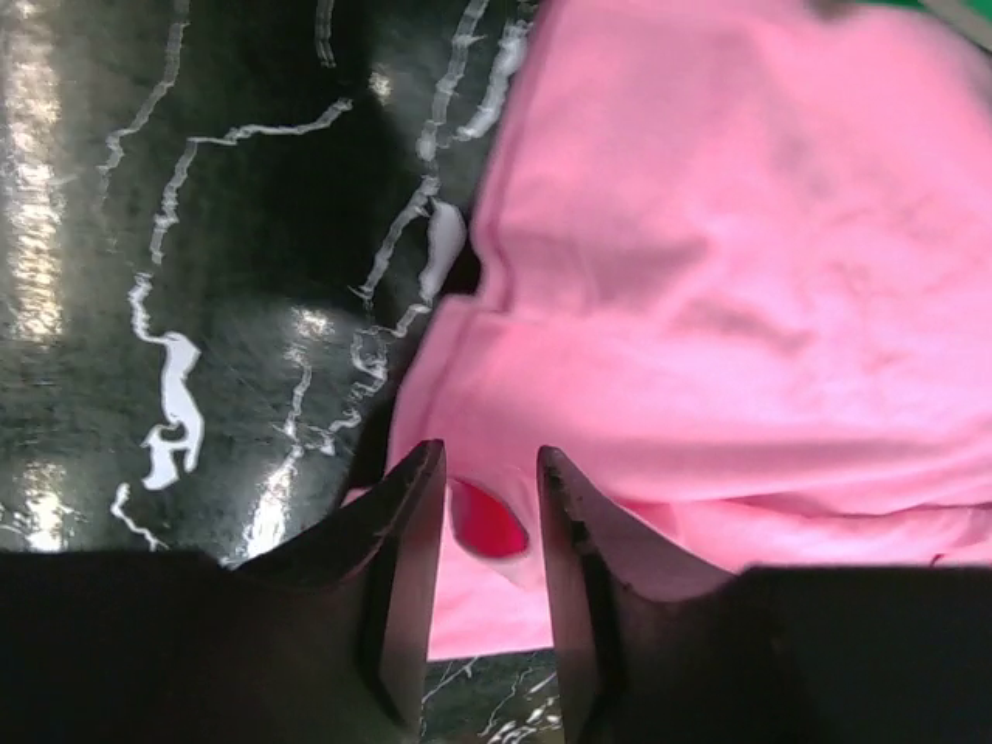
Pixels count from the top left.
> Sideways adjustment for the pink cloth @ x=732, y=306, in centimeters?
right by 8.0
> From this vantage point, how far off is the pink cloth, in centimeters?
20.3
